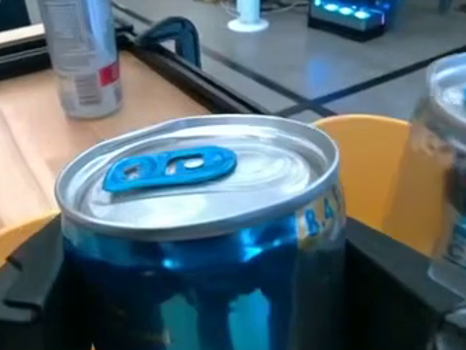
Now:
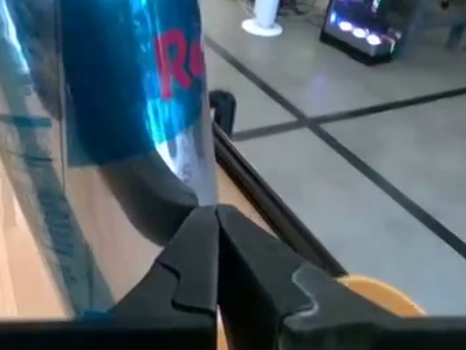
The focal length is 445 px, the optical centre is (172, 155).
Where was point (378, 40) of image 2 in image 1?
[367, 14]
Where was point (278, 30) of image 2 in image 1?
[265, 24]
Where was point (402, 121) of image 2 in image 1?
[407, 88]
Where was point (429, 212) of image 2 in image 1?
hidden
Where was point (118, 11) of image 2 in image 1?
moved
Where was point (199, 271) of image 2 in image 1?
on the gripper
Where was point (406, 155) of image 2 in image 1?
hidden
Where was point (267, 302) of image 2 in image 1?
on the gripper
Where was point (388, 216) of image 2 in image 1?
hidden
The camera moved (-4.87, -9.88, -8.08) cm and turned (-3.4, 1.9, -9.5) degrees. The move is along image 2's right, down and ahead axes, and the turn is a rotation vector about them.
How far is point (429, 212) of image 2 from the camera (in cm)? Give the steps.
Same point in image 1: hidden, so can't triangulate
Depth ≈ 178.5 cm
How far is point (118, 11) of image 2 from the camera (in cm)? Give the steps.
Same point in image 1: it moved, so can't triangulate
Depth ≈ 9.5 cm
